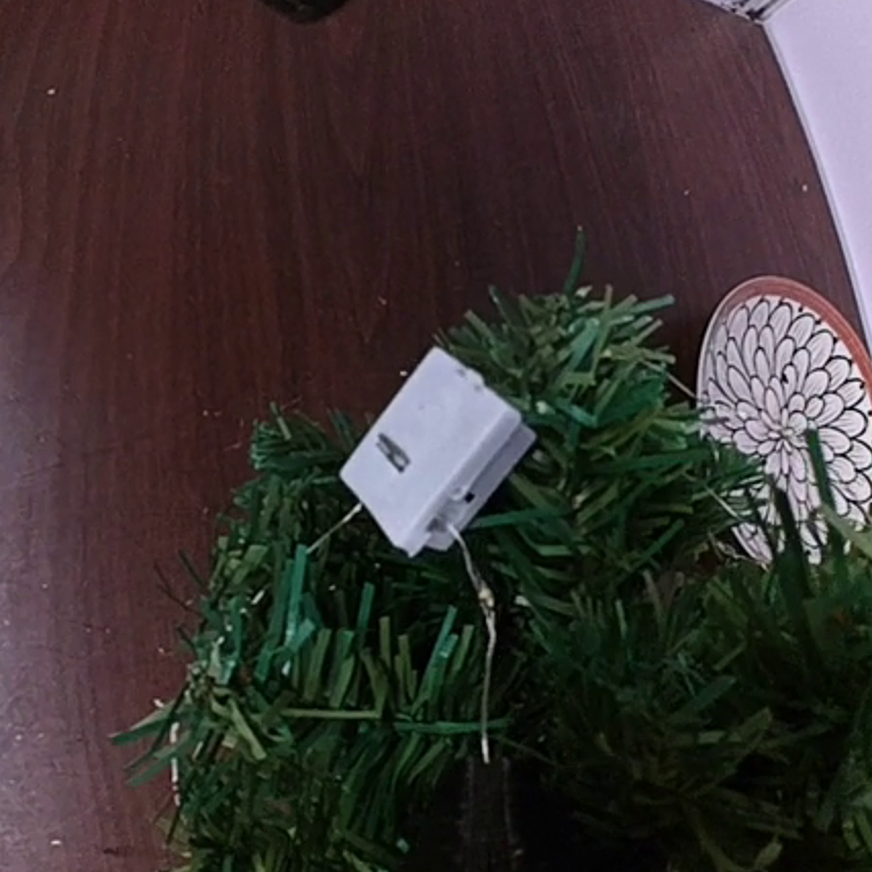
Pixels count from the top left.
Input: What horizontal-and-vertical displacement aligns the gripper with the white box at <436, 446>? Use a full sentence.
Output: Aiming the tool tip at the white box at <436, 446> without moving forward requires 8 millimeters to the left and 43 millimeters up.
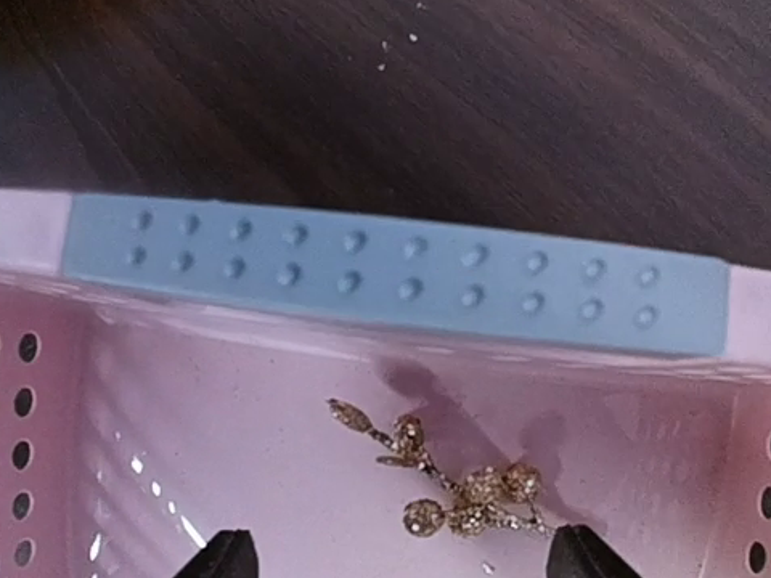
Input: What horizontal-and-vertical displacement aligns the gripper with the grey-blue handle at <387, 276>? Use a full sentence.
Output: Aiming the tool tip at the grey-blue handle at <387, 276> without moving forward requires 2 millimeters to the left and 63 millimeters up.
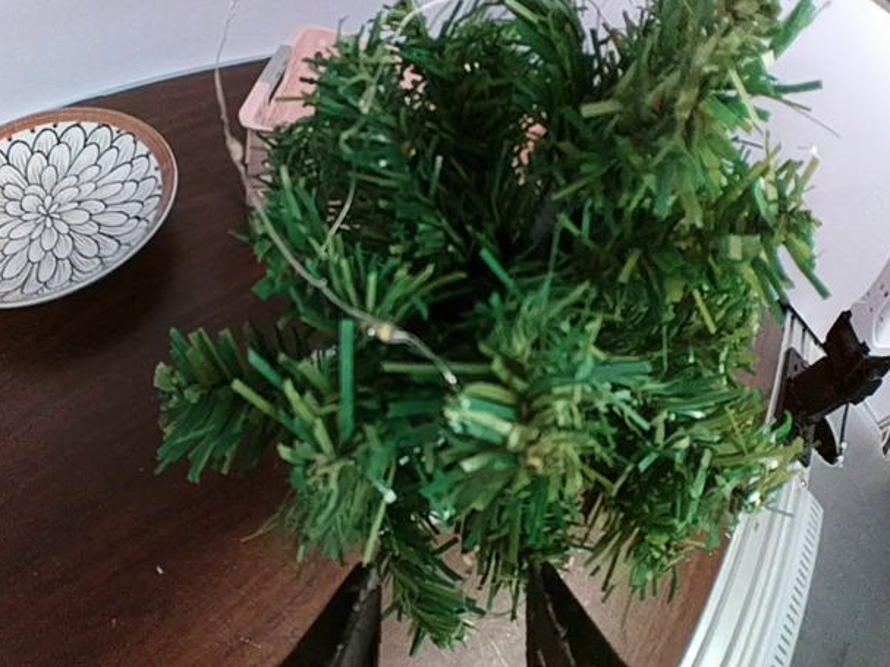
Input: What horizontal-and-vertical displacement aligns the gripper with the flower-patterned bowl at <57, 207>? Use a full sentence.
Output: Aiming the tool tip at the flower-patterned bowl at <57, 207> without moving forward requires 293 millimeters to the left and 55 millimeters up.
